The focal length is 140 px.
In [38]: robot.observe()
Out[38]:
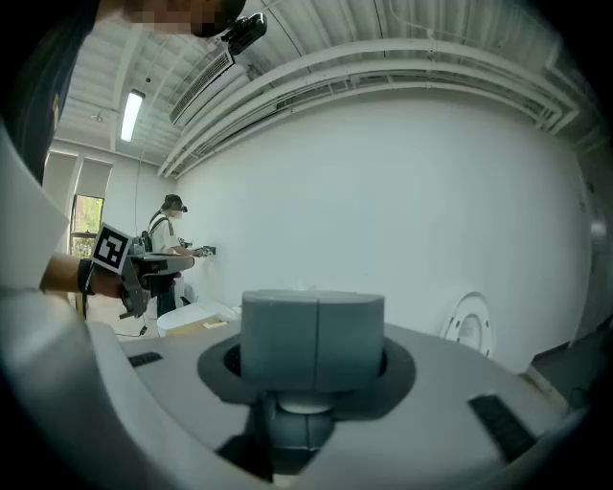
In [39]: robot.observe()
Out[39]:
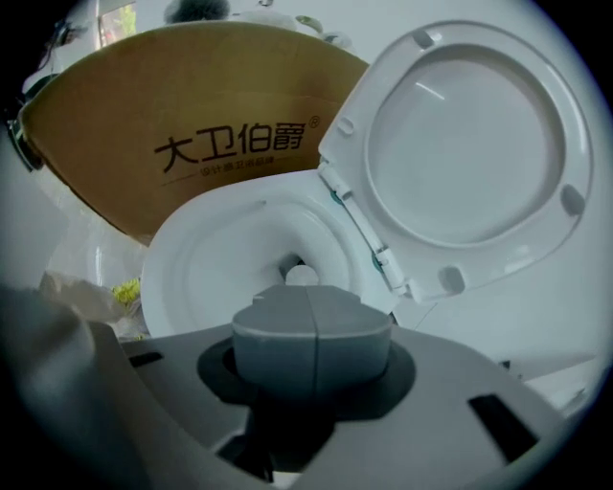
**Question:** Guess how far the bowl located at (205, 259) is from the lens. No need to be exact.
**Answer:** ~10 inches

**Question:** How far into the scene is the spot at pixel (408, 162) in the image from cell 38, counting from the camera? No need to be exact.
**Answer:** ~29 inches

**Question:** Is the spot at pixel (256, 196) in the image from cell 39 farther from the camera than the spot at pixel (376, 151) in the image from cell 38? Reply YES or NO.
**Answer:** NO

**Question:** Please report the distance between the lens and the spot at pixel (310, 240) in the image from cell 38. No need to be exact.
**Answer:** ~41 inches

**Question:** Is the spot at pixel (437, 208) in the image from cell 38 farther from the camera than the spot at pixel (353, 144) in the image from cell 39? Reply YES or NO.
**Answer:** YES

